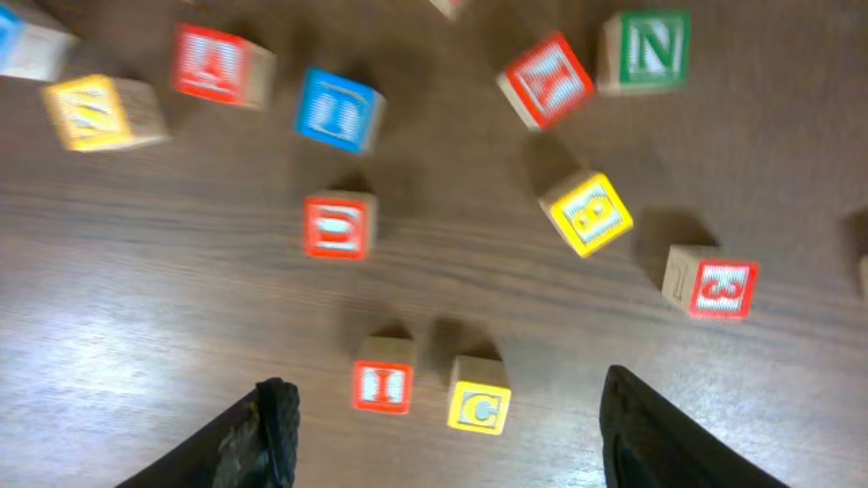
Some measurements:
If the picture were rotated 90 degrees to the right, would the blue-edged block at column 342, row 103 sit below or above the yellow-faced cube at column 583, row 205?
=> Above
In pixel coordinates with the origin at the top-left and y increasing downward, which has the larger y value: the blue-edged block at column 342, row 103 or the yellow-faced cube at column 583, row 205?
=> The yellow-faced cube
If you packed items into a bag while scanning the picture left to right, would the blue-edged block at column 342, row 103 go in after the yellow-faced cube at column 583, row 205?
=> No
